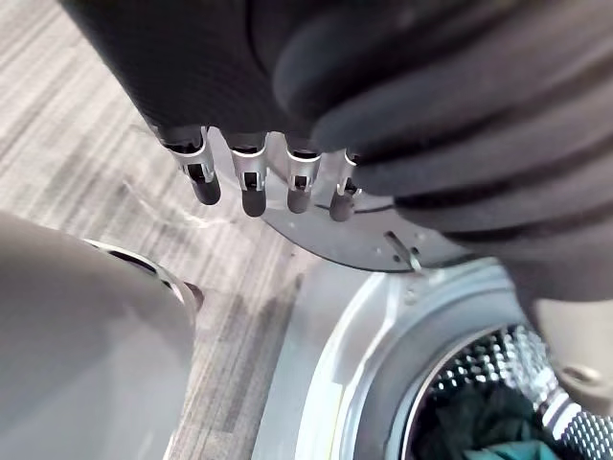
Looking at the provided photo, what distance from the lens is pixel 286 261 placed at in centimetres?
66.5

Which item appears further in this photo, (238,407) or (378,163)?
(238,407)

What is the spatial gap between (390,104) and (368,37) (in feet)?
0.043

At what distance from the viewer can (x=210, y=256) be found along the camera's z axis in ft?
1.968

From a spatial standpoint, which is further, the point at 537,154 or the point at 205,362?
the point at 205,362

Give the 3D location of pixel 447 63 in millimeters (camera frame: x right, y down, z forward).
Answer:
(25, -33, 54)

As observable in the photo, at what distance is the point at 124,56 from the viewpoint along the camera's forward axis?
64mm

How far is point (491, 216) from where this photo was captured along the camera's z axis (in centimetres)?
7.6

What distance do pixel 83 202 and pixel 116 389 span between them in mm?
544

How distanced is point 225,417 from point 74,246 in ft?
1.724

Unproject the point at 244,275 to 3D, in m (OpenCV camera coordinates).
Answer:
(-0.150, 0.075, 0.618)

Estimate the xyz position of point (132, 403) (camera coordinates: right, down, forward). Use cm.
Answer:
(-8.7, 7.8, 13.9)

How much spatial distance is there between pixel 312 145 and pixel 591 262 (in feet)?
0.282

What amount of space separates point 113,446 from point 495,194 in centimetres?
17.2

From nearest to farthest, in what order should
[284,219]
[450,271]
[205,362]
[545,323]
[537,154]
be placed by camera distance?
[537,154] → [545,323] → [450,271] → [284,219] → [205,362]

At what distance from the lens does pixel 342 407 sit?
12.33 inches

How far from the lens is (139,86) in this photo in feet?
0.240

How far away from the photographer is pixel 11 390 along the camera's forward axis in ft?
0.284

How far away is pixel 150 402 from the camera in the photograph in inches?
6.08

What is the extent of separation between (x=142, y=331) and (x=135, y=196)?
50.9 cm

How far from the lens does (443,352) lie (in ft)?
1.042

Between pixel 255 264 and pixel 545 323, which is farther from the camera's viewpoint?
pixel 255 264

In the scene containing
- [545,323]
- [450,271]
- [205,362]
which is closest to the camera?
[545,323]
